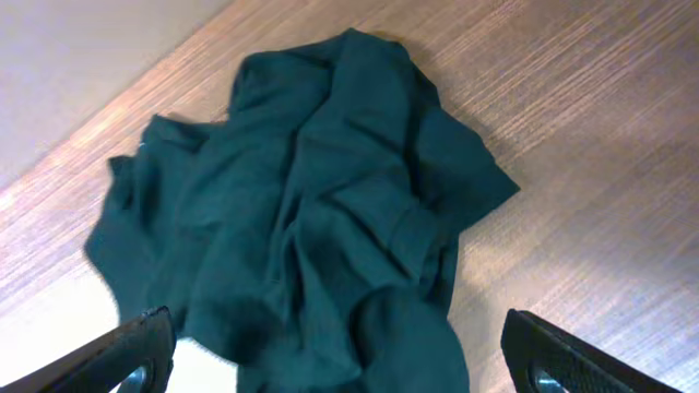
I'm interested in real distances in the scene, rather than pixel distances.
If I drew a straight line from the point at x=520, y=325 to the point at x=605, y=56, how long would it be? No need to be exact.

about 249 mm

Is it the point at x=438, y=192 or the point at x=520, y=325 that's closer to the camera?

the point at x=520, y=325

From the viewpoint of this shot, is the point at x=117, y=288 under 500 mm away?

yes

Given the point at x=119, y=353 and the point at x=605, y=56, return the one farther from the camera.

the point at x=605, y=56

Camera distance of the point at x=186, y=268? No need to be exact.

about 226 mm

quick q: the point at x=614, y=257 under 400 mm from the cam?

yes

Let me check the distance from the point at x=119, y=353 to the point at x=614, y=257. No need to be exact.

about 255 mm

